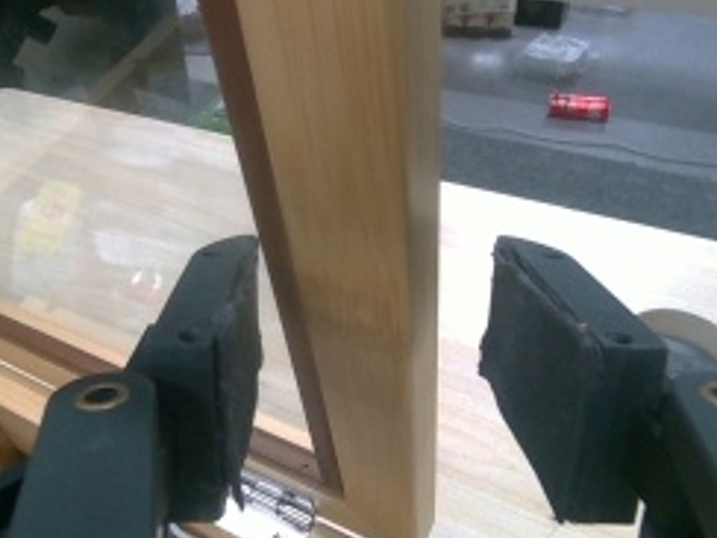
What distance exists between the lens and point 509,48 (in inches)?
76.60

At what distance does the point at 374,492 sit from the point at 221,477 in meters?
0.070

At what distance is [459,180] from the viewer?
1.474 metres

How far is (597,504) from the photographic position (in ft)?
0.262

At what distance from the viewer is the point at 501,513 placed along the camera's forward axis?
24.6cm

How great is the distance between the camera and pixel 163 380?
71 mm

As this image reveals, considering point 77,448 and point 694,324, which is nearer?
point 77,448

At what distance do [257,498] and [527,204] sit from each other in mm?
263

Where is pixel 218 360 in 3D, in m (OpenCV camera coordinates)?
(-0.016, 0.010, 0.074)

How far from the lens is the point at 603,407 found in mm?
75

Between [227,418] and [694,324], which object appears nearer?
[227,418]

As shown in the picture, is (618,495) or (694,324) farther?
(694,324)

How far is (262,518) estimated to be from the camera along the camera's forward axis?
0.170m

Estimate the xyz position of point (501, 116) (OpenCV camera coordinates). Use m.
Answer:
(0.365, -0.396, 1.661)

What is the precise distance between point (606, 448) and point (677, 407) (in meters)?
0.011

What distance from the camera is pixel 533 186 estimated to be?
1.451m

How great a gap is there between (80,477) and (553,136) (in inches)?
64.79

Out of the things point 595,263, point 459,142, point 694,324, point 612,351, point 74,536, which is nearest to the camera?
point 74,536

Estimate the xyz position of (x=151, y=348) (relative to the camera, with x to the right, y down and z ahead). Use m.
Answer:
(-0.024, 0.009, 0.071)

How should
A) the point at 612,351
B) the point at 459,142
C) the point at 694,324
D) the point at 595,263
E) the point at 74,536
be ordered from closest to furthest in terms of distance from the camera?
the point at 74,536, the point at 612,351, the point at 694,324, the point at 595,263, the point at 459,142

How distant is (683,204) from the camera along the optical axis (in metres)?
1.391

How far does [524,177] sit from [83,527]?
1.496 m

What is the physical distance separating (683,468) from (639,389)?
0.010 m
